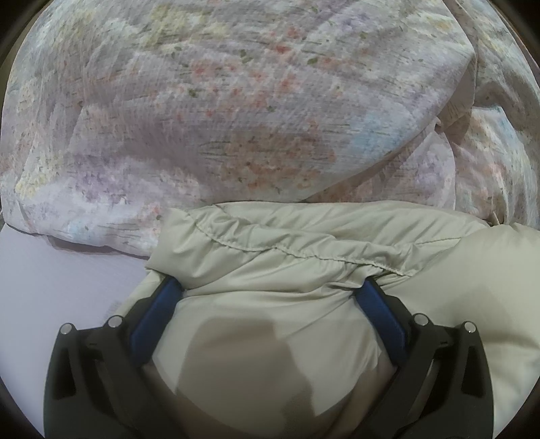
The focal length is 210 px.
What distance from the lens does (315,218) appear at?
0.101 metres

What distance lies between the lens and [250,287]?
98 mm

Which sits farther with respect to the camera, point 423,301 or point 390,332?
point 423,301

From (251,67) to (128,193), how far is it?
96 mm

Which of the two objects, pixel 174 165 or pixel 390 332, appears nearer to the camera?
pixel 390 332

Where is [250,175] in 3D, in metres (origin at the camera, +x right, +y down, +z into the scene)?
(-0.009, -0.022, 0.095)

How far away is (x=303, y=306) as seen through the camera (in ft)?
0.324

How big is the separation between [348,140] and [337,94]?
0.070ft

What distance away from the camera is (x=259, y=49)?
0.209 ft

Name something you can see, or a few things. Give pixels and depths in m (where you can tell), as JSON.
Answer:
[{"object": "crumpled floral duvet", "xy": [236, 101], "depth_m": 0.075}, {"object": "lavender bed sheet", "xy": [51, 277]}, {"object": "puffy beige jacket", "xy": [287, 236], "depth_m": 0.097}]

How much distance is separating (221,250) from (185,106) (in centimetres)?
6.9

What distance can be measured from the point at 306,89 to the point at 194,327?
11.8cm

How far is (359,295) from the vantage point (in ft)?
0.338

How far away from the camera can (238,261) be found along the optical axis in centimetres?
9.7

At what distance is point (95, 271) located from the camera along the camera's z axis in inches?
4.31

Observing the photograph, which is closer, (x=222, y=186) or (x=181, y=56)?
(x=181, y=56)

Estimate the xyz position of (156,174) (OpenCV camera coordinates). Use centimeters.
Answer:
(-6.1, -2.6, 9.8)

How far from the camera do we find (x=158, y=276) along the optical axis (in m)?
0.098
